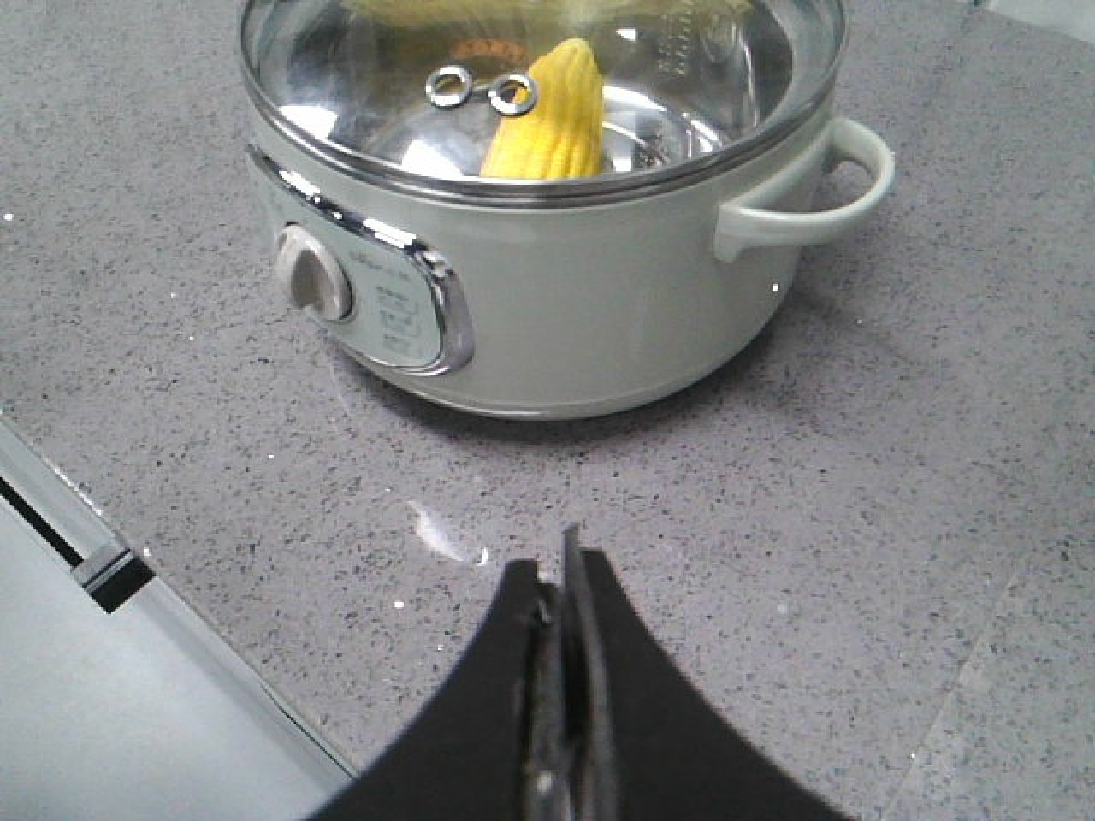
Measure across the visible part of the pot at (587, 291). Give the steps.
Physical size: about 22.6 cm
Edge pixels: (262, 209), (873, 209)
Size in pixels = 873 - 262 = 611 px
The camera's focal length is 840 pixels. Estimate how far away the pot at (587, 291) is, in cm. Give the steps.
Depth = focal length * physical size / size in pixels = 840 * 22.6 / 611 = 31.1 cm
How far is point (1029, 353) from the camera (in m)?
0.404
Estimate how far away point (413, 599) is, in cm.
32.9
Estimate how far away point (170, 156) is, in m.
0.514
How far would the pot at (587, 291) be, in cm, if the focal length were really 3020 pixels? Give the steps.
Depth = focal length * physical size / size in pixels = 3020 * 22.6 / 611 = 111.7 cm
